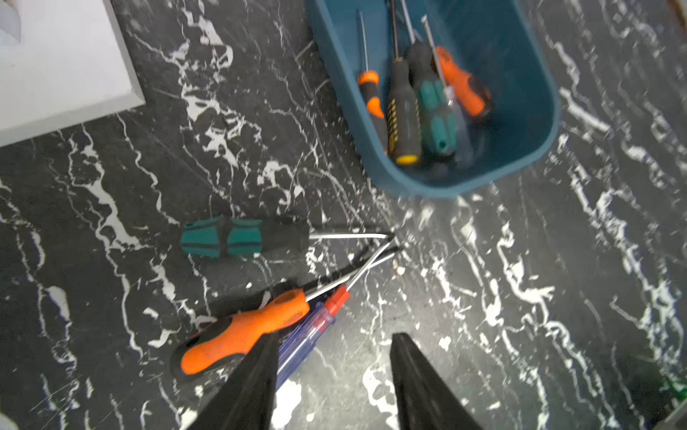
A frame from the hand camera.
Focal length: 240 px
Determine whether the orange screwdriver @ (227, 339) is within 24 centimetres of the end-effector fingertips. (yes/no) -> Yes.
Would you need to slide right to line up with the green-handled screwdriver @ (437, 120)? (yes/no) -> Yes.
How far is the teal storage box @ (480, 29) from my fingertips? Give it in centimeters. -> 28.4 centimetres.
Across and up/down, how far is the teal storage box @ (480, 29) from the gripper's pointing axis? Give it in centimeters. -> Right 13.7 centimetres, up 12.9 centimetres.
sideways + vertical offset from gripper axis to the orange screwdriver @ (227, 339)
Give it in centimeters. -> Left 7.6 centimetres, down 6.4 centimetres.
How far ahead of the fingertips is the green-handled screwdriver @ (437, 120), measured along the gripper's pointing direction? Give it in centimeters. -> 16.0 centimetres.
